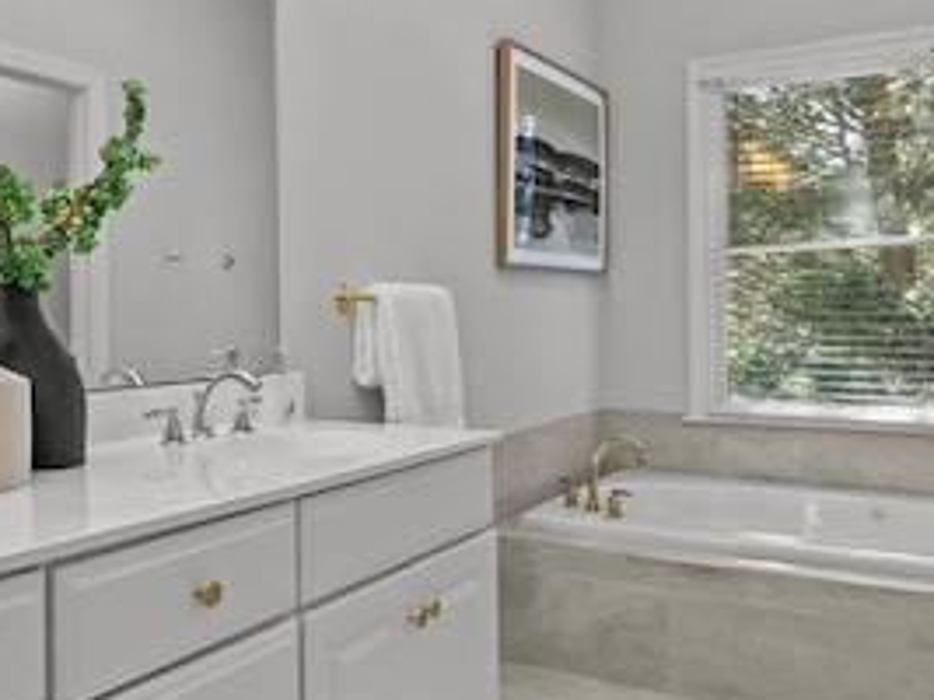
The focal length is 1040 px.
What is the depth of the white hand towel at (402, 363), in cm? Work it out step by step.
Opposite edges: (409, 282), (409, 425)
Physical span ≈ 34.9 cm
Apparent span = 425 - 282 = 143 px
Depth = focal length × physical span / apparent span = 1040 × 34.9 / 143 = 253.8 cm
